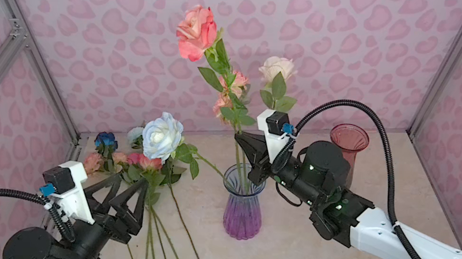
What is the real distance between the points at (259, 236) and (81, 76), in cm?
72.0
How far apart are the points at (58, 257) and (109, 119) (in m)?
0.842
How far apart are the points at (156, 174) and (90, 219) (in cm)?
56.4
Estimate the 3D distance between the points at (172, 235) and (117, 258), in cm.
15.6
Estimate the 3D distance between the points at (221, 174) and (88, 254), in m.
0.359
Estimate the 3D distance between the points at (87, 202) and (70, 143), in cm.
84.1
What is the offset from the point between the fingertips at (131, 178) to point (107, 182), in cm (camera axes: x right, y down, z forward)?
-4.2, 0.7, 0.0
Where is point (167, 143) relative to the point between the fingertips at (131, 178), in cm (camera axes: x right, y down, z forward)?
5.8, -5.9, 1.5
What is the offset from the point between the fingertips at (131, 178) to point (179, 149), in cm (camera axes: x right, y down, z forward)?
7.5, -5.1, 4.5
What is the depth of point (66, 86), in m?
1.116
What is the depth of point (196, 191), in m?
1.077
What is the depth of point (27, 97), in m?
1.008
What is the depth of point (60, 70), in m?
1.072
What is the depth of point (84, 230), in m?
0.519
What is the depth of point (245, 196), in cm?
81.2
